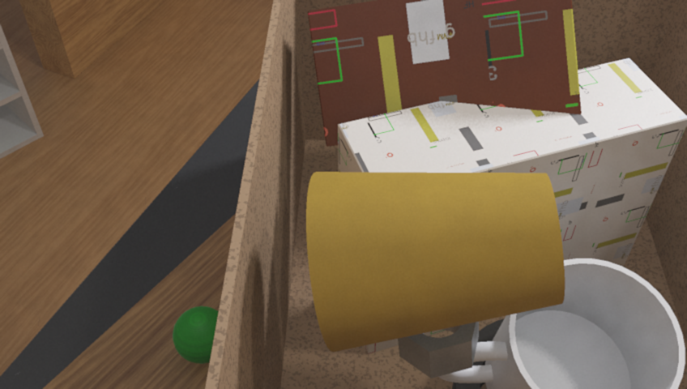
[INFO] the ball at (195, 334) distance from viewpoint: 50.8 centimetres
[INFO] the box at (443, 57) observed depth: 46.9 centimetres
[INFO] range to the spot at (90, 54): 216.6 centimetres
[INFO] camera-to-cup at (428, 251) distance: 33.2 centimetres
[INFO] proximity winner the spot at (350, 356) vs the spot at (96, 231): The spot at (350, 356)
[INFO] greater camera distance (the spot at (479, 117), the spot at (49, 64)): The spot at (49, 64)
